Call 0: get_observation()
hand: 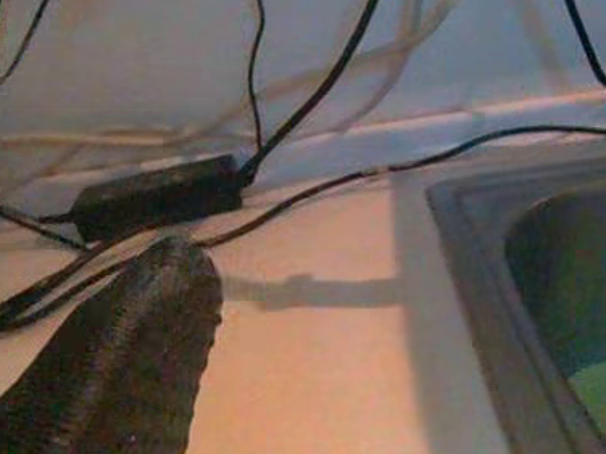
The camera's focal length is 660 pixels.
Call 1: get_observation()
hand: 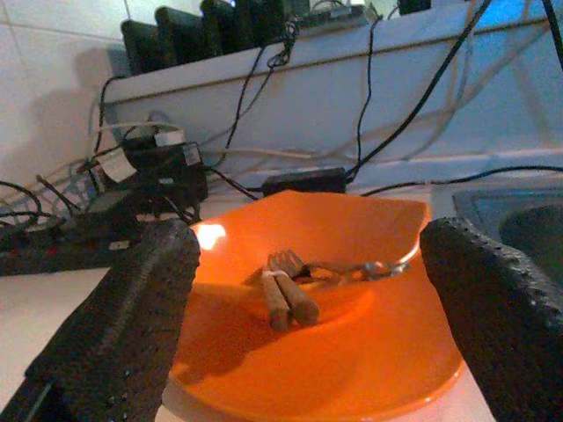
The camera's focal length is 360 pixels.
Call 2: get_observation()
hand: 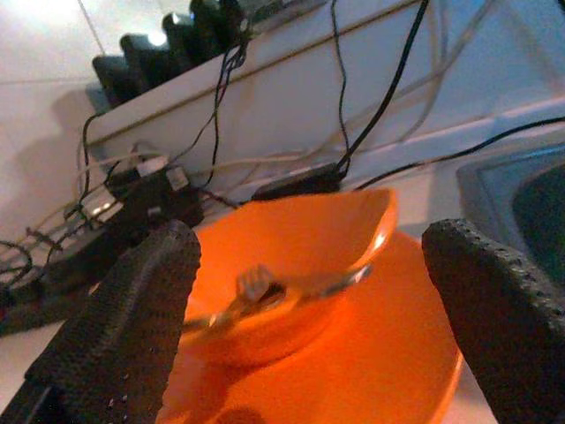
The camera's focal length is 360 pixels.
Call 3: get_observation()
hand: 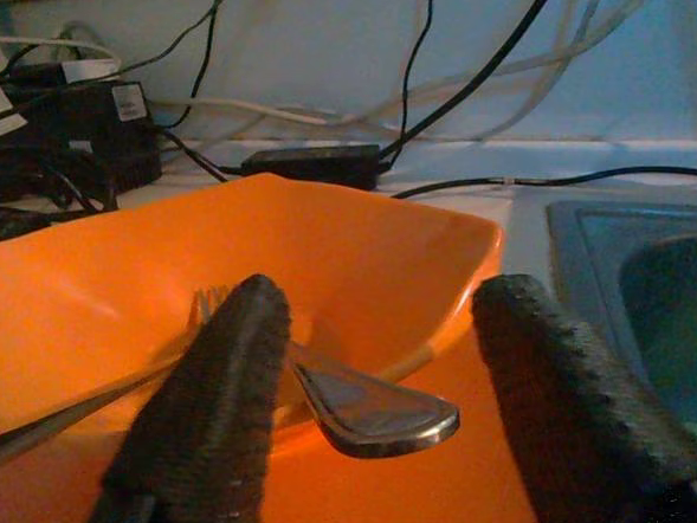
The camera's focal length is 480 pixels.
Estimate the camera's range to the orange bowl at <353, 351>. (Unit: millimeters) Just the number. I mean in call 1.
217
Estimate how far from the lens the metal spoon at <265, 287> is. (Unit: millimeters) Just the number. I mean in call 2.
263
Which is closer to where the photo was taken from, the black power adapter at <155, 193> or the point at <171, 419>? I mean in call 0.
point at <171, 419>
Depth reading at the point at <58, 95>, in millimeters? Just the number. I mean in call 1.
638
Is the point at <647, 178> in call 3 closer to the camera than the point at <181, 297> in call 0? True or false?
false
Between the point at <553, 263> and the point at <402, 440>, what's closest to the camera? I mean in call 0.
point at <402, 440>
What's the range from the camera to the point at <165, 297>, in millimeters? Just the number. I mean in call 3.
252
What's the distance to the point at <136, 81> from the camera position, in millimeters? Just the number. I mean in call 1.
665
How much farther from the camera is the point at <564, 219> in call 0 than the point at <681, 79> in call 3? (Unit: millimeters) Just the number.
81
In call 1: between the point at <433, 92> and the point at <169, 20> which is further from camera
point at <169, 20>
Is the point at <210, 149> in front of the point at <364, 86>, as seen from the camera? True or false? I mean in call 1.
false
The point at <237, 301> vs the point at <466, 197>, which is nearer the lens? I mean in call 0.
point at <237, 301>
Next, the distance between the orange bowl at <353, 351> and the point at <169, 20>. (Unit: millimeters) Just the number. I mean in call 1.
662
